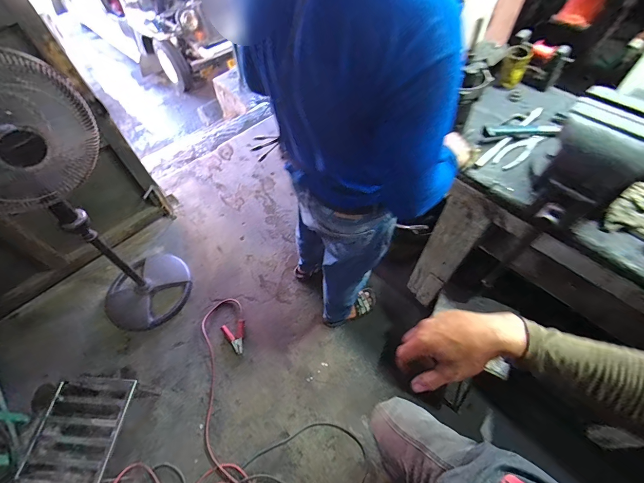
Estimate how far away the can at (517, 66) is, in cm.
107.9
